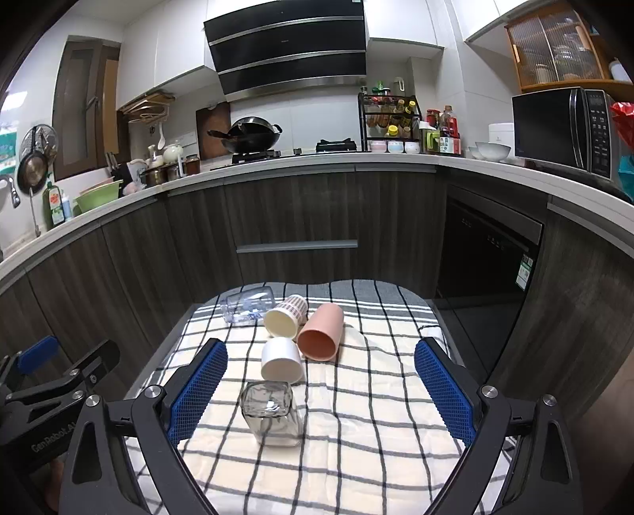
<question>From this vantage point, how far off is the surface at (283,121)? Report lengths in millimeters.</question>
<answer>1363 millimeters.</answer>
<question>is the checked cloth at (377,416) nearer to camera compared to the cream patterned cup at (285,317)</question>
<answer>Yes.</answer>
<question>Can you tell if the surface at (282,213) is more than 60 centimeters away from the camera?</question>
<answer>Yes.</answer>
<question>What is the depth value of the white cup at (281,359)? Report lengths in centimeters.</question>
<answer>36.1 centimeters.</answer>
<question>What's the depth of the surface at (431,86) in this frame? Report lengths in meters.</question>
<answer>1.049 meters.</answer>
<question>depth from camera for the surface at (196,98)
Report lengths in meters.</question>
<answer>1.246 meters.</answer>
